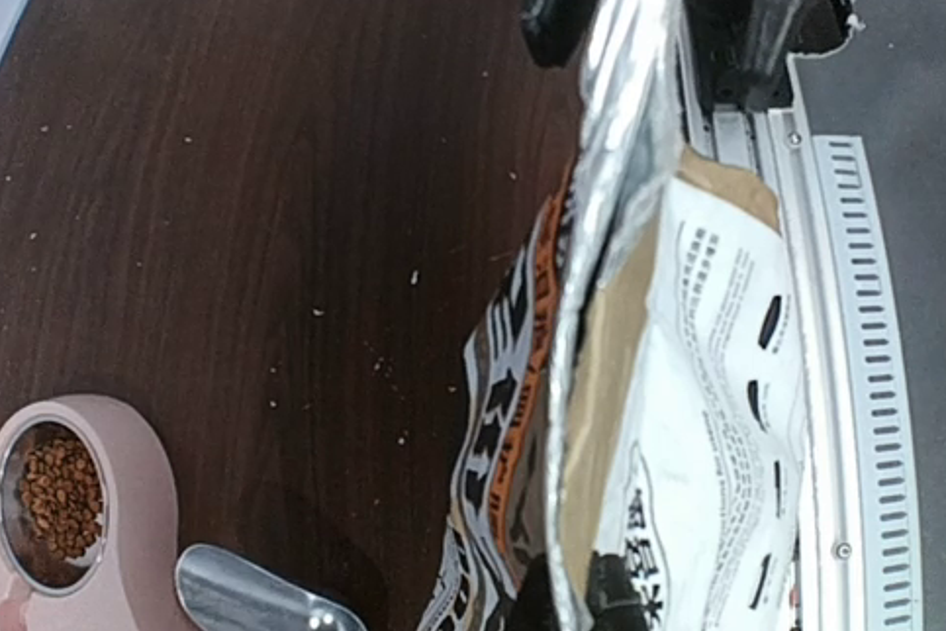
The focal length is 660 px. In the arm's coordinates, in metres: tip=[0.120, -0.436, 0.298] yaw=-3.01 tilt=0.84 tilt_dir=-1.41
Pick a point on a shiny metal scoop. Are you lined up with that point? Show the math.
Shiny metal scoop: pixel (281, 626)
Going straight down, the gripper lands at: (590, 538)
Offset right in the image ≈ -0.169 m
Offset up in the image ≈ -0.061 m
Image right, in the arm's axes = (cos(yaw), sin(yaw)) = (cos(-3.01), sin(-3.01)) = (-0.991, -0.131)
Image up, in the arm's axes = (-sin(yaw), cos(yaw)) = (0.131, -0.991)
Move = offset right × image right + offset up × image up = -0.169 × (-0.991, -0.131) + (-0.061) × (0.131, -0.991) = (0.159, 0.083) m
New position = tip + move = (0.120, -0.436) + (0.159, 0.083) = (0.279, -0.353) m
Length of the move = √(0.159² + 0.083²) = 0.179 m
Lined up (within 0.02 m)? 0.179 ≥ 0.02, so no
